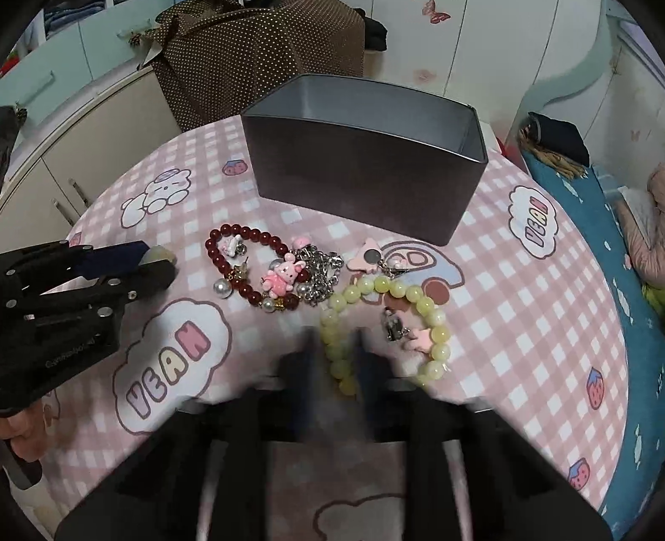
> What distance separates the surface at 341,440 from the camera? Answer in a sentence.
It's 0.103 m away.
> How far is the surface at 353,211 away from the surface at 201,88? Answer in a sentence.
It comes to 0.737 m.
> What's the distance to the surface at 336,286 from the camera position? Answer in a sentence.
Its depth is about 0.147 m.
> Estimate depth: the surface at 334,391. Tell me briefly.
Roughly 0.116 m from the viewpoint.
